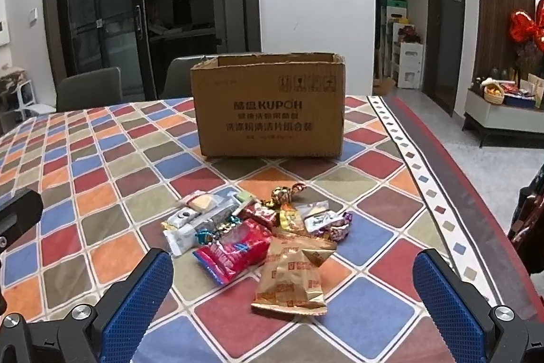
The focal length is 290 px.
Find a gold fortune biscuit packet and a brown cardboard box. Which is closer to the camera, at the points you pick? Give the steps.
Gold fortune biscuit packet: pixel (289, 282), depth ≈ 23.2 cm
Brown cardboard box: pixel (258, 104), depth ≈ 42.2 cm
Compare the depths: 23.2 < 42.2
Closer to the camera: gold fortune biscuit packet
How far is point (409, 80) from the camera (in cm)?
341.4
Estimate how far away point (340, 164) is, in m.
0.450
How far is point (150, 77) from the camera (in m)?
1.617
